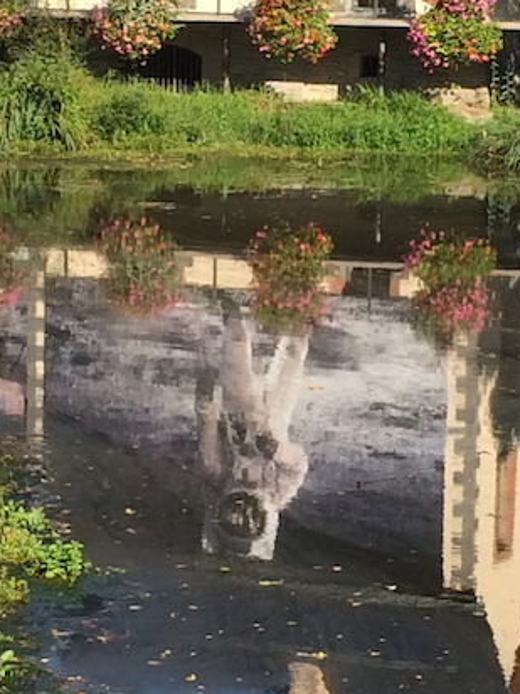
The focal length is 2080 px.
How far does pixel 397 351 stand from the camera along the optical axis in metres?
17.3

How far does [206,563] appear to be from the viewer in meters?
11.3

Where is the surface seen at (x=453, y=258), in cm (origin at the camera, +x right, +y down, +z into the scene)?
(212, -97, 2270)

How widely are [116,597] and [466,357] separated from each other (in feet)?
23.3

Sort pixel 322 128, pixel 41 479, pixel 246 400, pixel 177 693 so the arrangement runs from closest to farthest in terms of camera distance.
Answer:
pixel 177 693 → pixel 41 479 → pixel 246 400 → pixel 322 128

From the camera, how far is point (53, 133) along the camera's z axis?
3216cm

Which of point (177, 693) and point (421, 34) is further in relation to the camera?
point (421, 34)

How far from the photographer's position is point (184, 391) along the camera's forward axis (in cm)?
1563

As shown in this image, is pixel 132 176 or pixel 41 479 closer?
pixel 41 479

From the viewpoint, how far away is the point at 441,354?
56.9 ft

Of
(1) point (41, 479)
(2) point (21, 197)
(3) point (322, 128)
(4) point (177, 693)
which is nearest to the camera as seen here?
(4) point (177, 693)

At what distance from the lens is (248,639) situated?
398 inches

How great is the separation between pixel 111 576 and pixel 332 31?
76.5 feet

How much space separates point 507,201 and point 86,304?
397 inches

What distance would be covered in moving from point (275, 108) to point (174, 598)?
23.1 m

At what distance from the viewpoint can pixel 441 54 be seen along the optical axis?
107ft

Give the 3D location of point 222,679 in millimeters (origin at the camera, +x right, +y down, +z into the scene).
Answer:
(-170, 1528, 9545)

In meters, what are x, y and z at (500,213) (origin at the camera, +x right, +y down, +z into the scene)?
(3.10, -1.72, 26.71)

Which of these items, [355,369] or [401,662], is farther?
[355,369]

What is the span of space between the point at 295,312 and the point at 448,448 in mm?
5269

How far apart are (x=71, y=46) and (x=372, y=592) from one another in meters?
24.5

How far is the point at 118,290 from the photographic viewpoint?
791 inches

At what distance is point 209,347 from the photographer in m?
17.3
